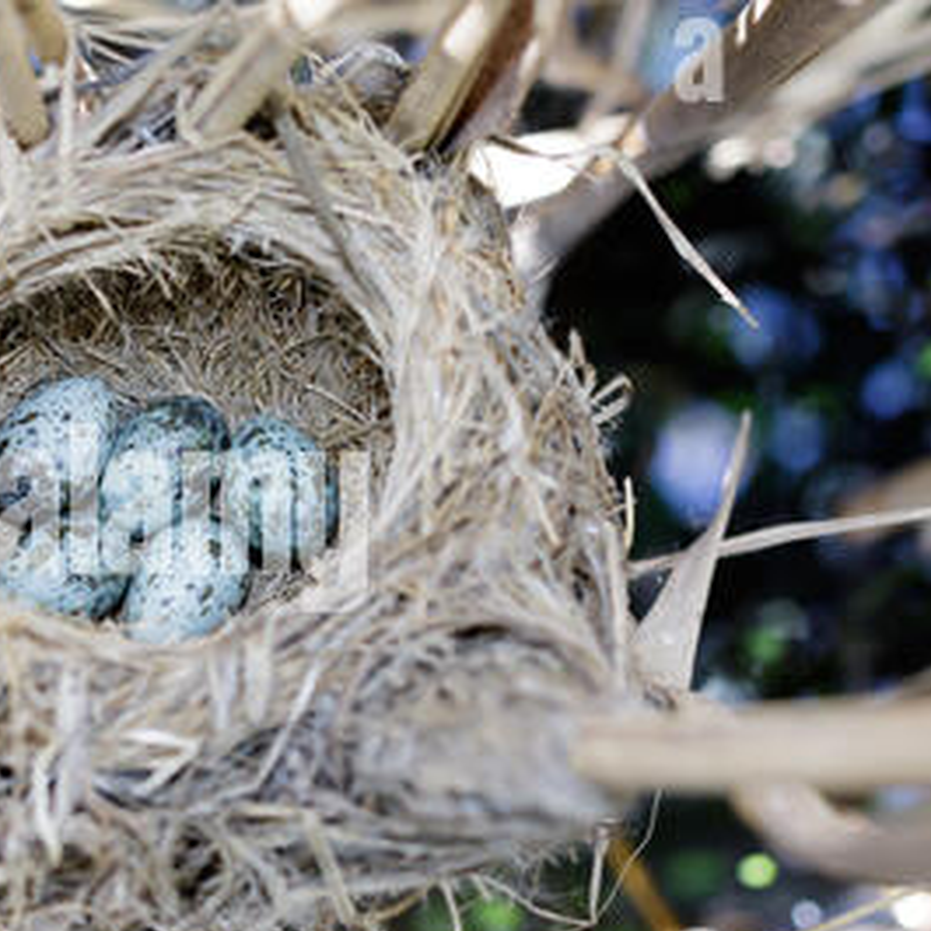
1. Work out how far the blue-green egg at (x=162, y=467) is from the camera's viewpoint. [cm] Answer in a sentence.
Looking through the camera, the blue-green egg at (x=162, y=467) is about 25.2cm away.
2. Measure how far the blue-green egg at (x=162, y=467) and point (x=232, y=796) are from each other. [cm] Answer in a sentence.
The real-world distance between the blue-green egg at (x=162, y=467) and point (x=232, y=796) is approximately 7.4cm.
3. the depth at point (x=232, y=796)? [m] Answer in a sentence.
The distance from the camera to point (x=232, y=796) is 0.187m.
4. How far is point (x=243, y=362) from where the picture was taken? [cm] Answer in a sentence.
The range from the camera to point (x=243, y=362) is 26.2cm.
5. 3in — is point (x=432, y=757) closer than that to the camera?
no
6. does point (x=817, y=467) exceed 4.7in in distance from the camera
yes
